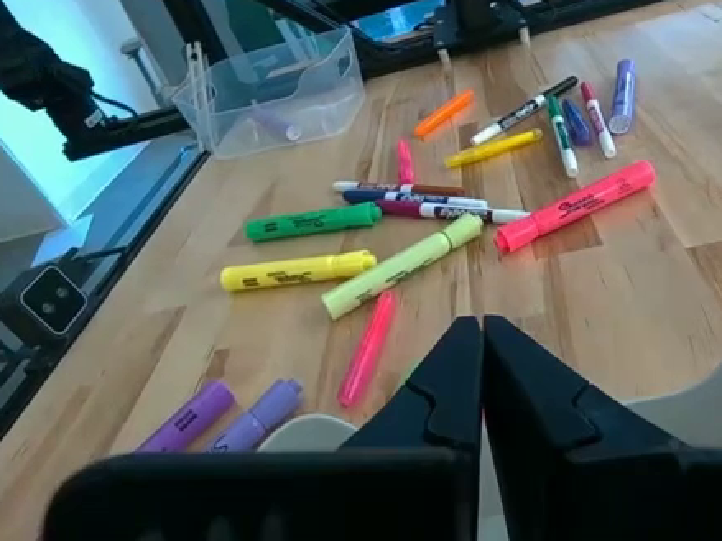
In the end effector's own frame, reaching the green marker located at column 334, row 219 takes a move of 9 cm to the left, 8 cm down and 31 cm forward.
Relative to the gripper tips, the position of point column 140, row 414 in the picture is lower.
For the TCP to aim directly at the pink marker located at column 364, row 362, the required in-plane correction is 5 cm to the left and 11 cm down.
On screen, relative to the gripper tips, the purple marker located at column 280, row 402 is lower.
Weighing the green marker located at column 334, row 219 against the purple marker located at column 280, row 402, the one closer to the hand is the purple marker.
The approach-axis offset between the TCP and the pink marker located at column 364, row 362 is 17 cm.
